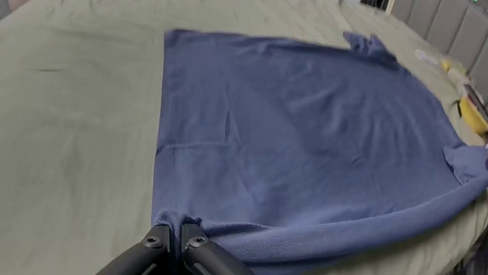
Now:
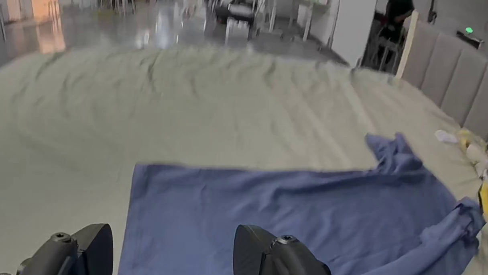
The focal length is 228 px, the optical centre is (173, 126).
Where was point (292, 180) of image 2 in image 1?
[280, 41]
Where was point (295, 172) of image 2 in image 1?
[282, 40]
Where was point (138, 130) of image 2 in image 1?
[162, 18]
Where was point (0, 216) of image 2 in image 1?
[60, 71]
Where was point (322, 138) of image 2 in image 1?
[305, 29]
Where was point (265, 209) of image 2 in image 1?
[262, 53]
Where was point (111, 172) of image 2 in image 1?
[147, 37]
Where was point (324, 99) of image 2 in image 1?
[310, 10]
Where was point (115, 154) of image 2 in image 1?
[147, 30]
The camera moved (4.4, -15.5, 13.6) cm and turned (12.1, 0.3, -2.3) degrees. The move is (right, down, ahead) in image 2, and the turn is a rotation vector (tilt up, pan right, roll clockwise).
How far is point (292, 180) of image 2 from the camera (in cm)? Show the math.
Match in image 1: (280, 41)
Lens distortion: too large to triangulate
Estimated depth ≈ 31.7 cm
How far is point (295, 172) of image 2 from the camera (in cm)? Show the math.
Match in image 1: (282, 40)
Lens distortion: too large to triangulate
Estimated depth ≈ 33.3 cm
